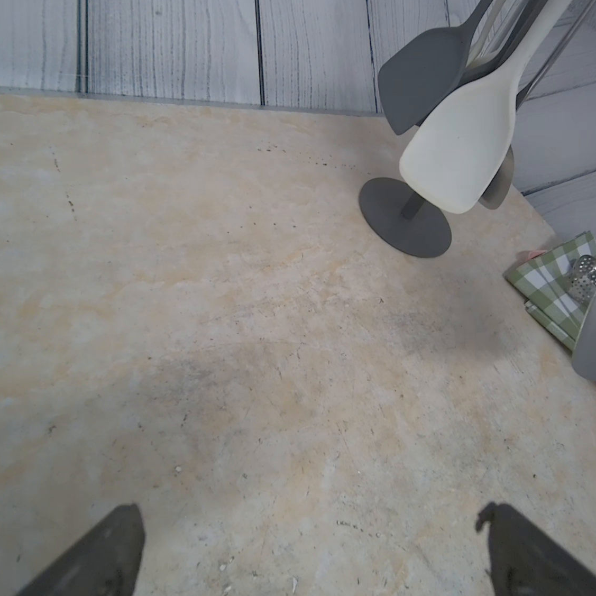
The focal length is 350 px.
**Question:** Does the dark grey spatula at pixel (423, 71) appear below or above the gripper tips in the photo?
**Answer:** In the photo, the dark grey spatula at pixel (423, 71) is above the gripper tips.

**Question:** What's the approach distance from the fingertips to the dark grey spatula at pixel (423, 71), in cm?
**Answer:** Around 34.4 cm forward.

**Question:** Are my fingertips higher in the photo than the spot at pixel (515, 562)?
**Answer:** Yes.

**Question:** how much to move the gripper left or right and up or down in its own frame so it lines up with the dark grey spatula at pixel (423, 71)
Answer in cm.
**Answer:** It's 11.7 cm right and 12.9 cm up in the gripper's frame.

